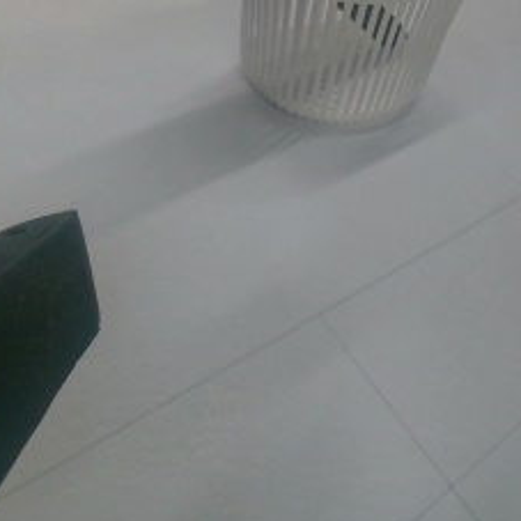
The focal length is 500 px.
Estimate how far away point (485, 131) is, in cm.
33.1
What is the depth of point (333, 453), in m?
0.201
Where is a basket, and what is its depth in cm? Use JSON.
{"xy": [345, 58], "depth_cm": 26.3}
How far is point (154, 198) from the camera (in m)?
0.253
